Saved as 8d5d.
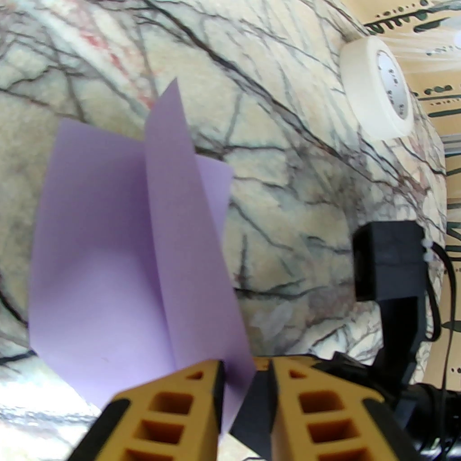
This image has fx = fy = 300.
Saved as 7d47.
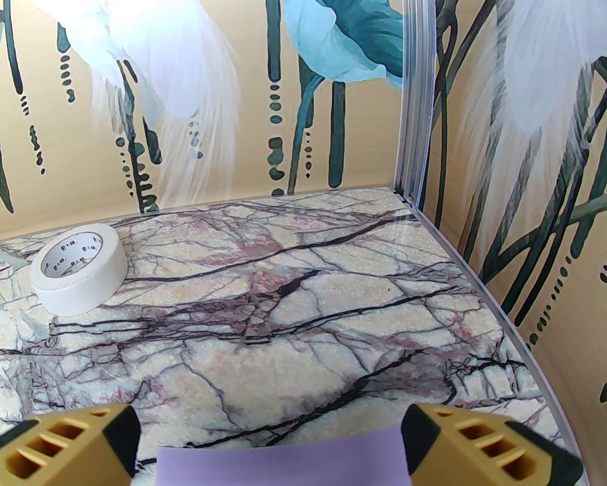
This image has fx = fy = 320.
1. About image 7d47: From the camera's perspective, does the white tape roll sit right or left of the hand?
Left
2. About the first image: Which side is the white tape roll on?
Right
